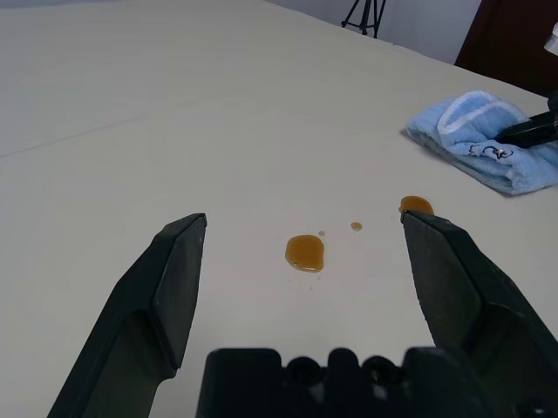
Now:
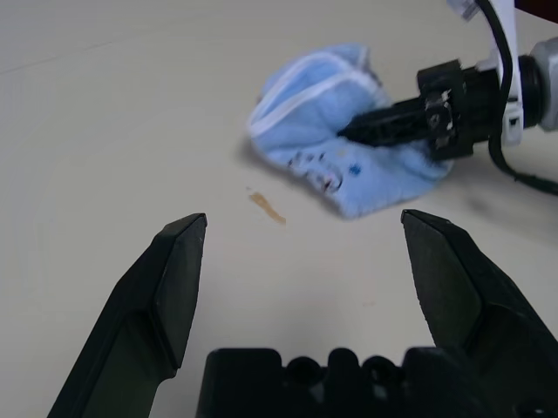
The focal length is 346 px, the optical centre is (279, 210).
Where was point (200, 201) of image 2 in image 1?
[230, 257]
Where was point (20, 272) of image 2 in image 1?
[60, 319]
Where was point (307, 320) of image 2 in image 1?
hidden
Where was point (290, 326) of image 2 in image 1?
hidden
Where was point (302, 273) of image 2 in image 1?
[329, 331]
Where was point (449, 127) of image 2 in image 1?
moved
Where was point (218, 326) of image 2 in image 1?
hidden
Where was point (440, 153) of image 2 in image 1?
moved
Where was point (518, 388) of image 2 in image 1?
on the gripper
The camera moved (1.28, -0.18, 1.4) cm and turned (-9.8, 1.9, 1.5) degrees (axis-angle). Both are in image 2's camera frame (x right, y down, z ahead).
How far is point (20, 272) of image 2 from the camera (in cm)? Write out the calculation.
In image 1: (60, 319)
Lens distortion: small
Corrected for the turn = (60, 319) rotated by (9.8, -1.9, -1.5) degrees = (55, 264)
Shift in x = 55 - 20 = 35 px
Pixels from centre = 55 - 279 = -224 px
Depth = (focal length · move right - pixels from centre · move ahead) / shift = (346 · 1.28 - (-224) · 1.4) / 35 = (442.88 - (-313.6)) / 35 = 756.48 / 35 = 21.6 cm
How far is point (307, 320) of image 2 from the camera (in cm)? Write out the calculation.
In image 1: hidden, so can't triangulate
Depth by eye ≈ 21.3 cm
